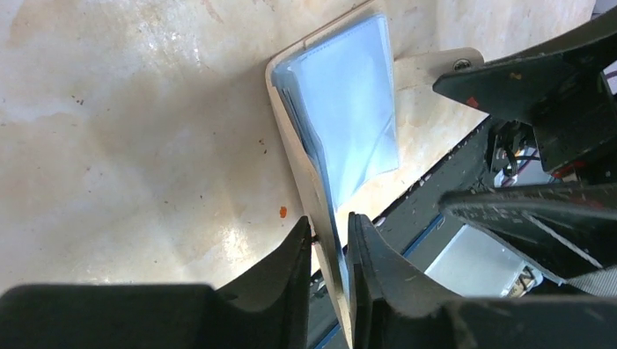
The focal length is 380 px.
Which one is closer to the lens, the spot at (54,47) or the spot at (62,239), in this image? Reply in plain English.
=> The spot at (54,47), I think.
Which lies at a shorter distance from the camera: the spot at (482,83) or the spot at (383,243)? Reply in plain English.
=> It's the spot at (383,243).
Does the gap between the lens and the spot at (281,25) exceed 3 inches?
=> Yes
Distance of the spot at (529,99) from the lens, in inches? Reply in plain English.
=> About 8.6 inches from the camera.
